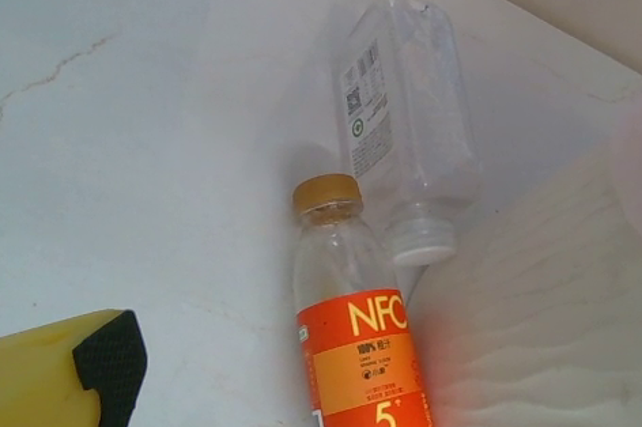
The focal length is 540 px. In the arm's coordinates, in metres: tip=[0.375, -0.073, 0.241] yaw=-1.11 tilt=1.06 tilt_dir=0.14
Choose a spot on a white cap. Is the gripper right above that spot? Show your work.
White cap: at (422, 240)
Where the gripper would land: (191, 410)
Offset right in the picture ~ 0.104 m
Offset up in the picture ~ 0.087 m
Picture right, in the arm's axes = (cos(yaw), sin(yaw)) = (cos(-1.11), sin(-1.11)) = (0.445, -0.896)
Picture up, in the arm's axes = (-sin(yaw), cos(yaw)) = (0.896, 0.445)
Move = offset right * picture right + offset up * picture up = 0.104 * (0.445, -0.896) + 0.087 * (0.896, 0.445) = (0.124, -0.054) m
Target = tip + move = (0.375, -0.073) + (0.124, -0.054) = (0.499, -0.127) m
Distance to move = sqrt(0.124**2 + (-0.054)**2) = 0.135 m
Lined up (within 0.02 m)? 0.135 >= 0.02, so no
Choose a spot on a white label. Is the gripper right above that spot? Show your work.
White label: at (367, 117)
Where the gripper would land: (191, 410)
Offset right in the picture ~ 0.072 m
Offset up in the picture ~ 0.167 m
Picture right, in the arm's axes = (cos(yaw), sin(yaw)) = (cos(-1.11), sin(-1.11)) = (0.445, -0.896)
Picture up, in the arm's axes = (-sin(yaw), cos(yaw)) = (0.896, 0.445)
Move = offset right * picture right + offset up * picture up = 0.072 * (0.445, -0.896) + 0.167 * (0.896, 0.445) = (0.182, 0.010) m
Target = tip + move = (0.375, -0.073) + (0.182, 0.010) = (0.557, -0.063) m
Distance to move = sqrt(0.182**2 + 0.010**2) = 0.182 m
Lined up (within 0.02 m)? 0.182 >= 0.02, so no
